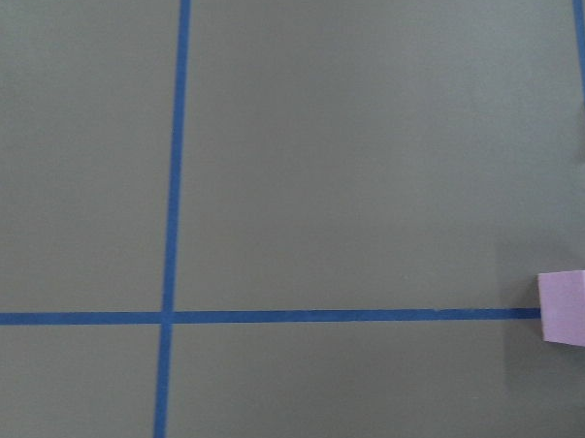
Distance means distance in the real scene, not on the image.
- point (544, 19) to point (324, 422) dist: 18 in.
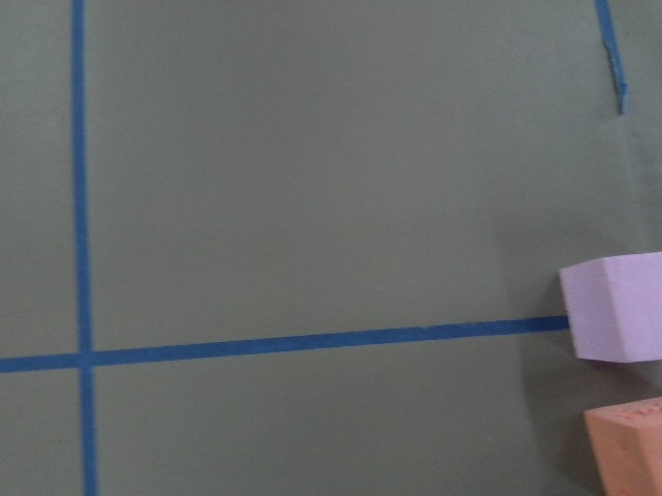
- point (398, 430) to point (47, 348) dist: 10 in.
